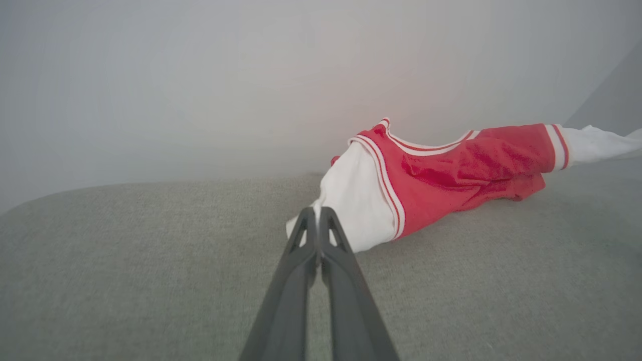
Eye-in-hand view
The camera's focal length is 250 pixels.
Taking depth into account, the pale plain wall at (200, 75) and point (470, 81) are 39.0 cm apart.
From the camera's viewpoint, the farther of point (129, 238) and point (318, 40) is point (318, 40).
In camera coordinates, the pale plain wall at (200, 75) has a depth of 30.5 cm.
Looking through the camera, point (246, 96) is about 33.4 cm away.
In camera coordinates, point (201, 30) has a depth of 27.4 cm.
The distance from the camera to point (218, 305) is 18.8 cm.
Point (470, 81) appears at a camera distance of 37.9 cm.
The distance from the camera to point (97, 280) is 19.3 cm.
